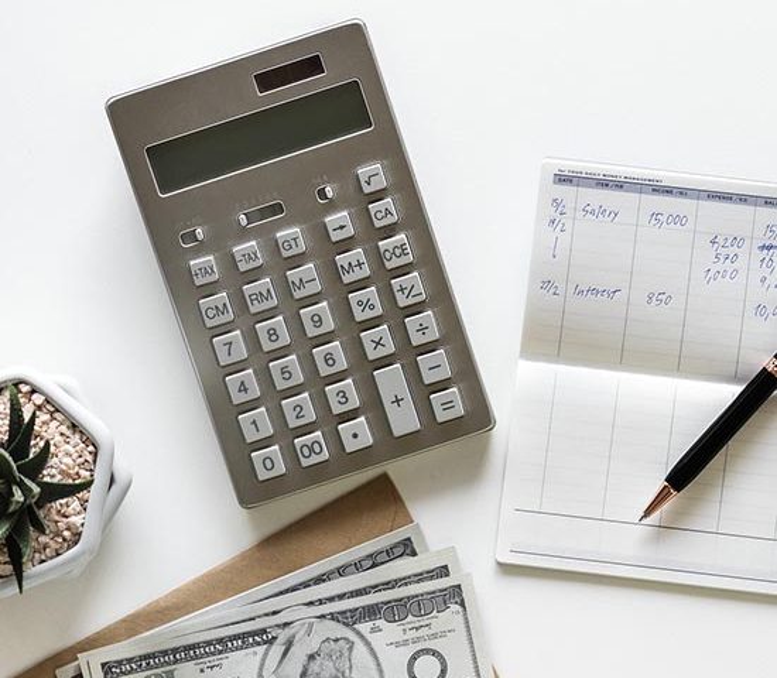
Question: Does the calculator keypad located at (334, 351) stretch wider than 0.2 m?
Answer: no

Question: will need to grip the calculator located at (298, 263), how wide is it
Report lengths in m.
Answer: 0.104 m

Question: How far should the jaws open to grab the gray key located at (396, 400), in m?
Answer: 0.011 m

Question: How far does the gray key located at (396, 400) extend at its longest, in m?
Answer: 0.027 m

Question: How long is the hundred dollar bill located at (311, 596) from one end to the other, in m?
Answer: 0.159 m

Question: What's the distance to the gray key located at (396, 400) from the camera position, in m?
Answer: 0.645 m

